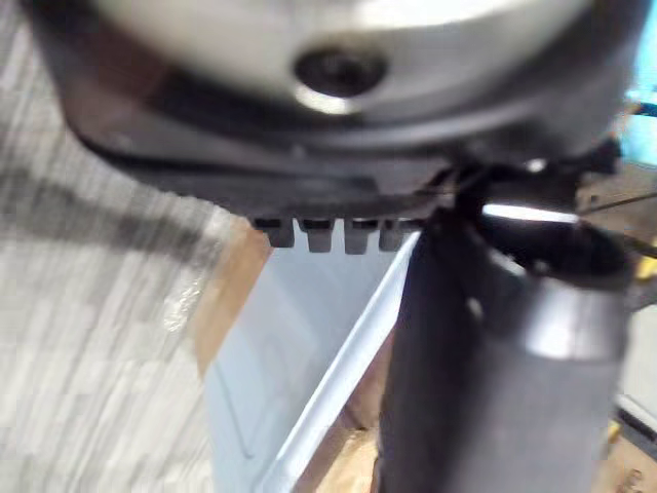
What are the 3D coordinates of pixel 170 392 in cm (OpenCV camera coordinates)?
(-54.4, 39.7, 98.2)

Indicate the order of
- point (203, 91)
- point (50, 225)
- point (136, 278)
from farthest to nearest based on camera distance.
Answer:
point (136, 278) → point (50, 225) → point (203, 91)

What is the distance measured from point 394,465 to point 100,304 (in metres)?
0.919

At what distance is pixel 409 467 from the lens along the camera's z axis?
67 millimetres

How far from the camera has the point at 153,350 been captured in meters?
0.886

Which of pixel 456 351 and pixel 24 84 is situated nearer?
pixel 456 351

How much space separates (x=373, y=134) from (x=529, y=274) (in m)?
0.031

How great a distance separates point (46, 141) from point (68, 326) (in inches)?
17.44

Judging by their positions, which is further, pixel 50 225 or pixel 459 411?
pixel 50 225

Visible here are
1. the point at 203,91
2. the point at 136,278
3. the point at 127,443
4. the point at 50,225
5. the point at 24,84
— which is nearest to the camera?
the point at 203,91

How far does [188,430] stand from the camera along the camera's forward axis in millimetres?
1103

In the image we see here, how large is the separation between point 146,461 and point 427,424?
139.4 centimetres

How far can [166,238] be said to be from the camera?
0.754 metres

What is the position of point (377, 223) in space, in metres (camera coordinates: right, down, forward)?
(0.011, -0.014, 0.102)

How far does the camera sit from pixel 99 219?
2.166 feet

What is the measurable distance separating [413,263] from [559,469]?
43 millimetres

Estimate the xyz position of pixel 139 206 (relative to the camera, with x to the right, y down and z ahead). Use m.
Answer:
(-0.454, -0.133, 0.687)

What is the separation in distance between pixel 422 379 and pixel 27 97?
30.03 inches

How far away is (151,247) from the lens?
2.453 feet

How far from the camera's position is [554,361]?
0.146ft

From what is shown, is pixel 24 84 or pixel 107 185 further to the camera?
pixel 107 185

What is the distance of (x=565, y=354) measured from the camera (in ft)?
0.145

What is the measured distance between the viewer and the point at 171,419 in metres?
1.036
